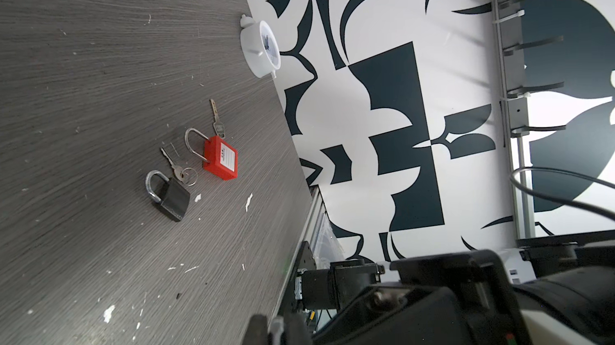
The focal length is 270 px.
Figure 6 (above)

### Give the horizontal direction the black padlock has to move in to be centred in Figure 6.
right

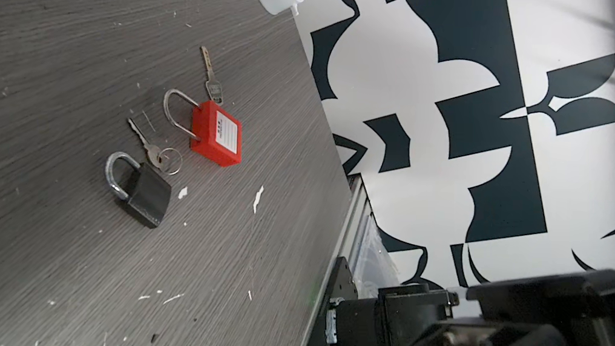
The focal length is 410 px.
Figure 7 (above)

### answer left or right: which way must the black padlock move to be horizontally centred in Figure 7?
right

